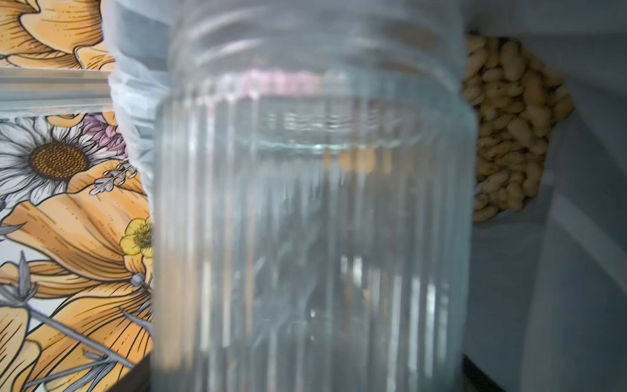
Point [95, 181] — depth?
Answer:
Around 29.3 cm.
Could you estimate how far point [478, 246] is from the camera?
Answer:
Around 19.9 cm.
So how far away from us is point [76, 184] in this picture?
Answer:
Around 28.1 cm.
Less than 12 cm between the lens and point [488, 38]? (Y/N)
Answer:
N.
